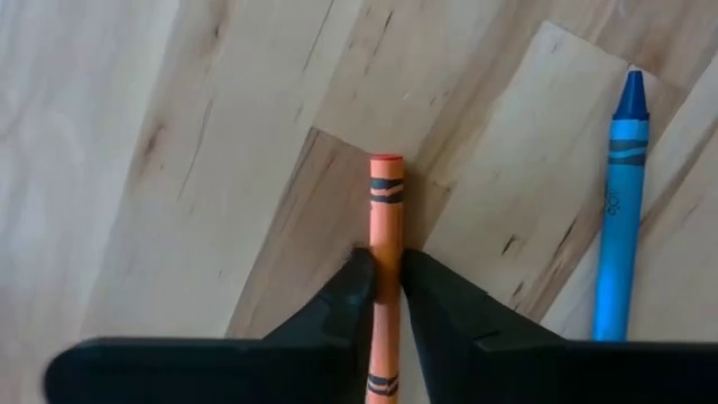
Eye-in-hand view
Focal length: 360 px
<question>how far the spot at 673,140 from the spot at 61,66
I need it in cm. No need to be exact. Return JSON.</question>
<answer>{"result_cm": 13}</answer>
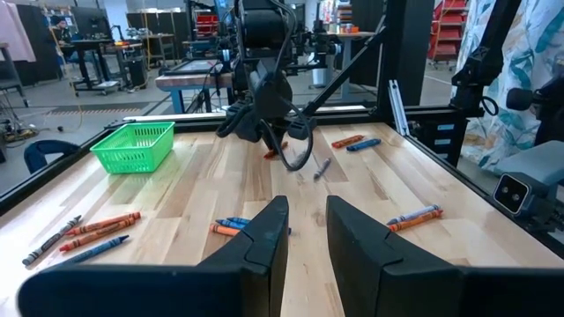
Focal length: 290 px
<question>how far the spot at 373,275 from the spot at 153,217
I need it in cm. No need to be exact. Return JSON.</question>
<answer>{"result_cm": 41}</answer>
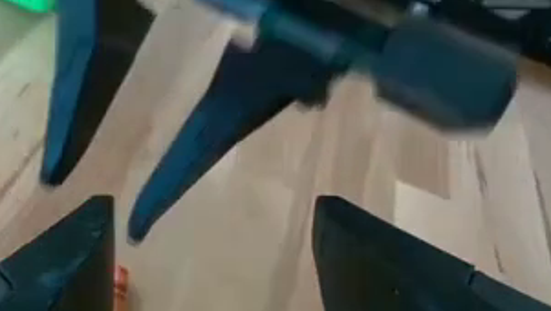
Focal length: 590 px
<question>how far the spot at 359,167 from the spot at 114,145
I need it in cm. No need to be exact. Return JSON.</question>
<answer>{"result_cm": 14}</answer>
